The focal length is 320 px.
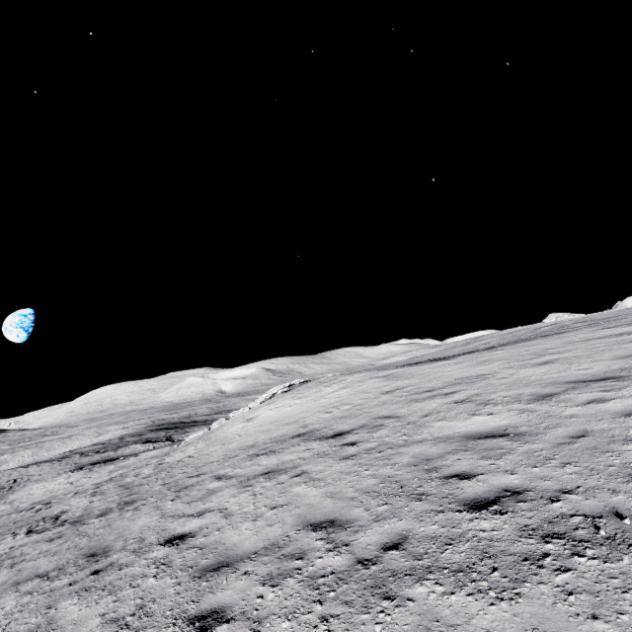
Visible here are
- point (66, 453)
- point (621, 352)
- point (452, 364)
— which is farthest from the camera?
point (66, 453)

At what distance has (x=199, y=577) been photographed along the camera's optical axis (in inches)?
183

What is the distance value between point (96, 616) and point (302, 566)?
3.12m

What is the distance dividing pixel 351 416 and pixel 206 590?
324 inches

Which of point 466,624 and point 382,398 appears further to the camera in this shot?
point 382,398

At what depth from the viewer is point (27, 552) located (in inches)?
357

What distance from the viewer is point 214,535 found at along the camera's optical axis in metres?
5.95

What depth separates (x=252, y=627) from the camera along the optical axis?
11.0 feet

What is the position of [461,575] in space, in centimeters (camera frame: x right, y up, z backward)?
(147, -261, -318)

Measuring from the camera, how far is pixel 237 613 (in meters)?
3.63

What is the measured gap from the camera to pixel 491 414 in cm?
805

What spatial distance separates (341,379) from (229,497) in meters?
11.6

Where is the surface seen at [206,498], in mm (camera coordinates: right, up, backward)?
(-2873, -4797, -8320)

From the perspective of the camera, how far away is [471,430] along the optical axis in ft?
24.6

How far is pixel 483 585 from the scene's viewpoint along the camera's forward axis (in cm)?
299

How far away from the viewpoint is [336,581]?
365 cm

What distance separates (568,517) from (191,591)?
4913 millimetres

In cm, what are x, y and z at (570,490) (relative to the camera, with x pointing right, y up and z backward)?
(332, -227, -412)

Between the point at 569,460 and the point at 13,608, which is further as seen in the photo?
the point at 13,608

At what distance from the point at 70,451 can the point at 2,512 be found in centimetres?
5239

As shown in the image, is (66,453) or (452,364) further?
(66,453)

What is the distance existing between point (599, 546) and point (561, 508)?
30.2 inches

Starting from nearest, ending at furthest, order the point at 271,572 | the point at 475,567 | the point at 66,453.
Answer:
the point at 475,567, the point at 271,572, the point at 66,453
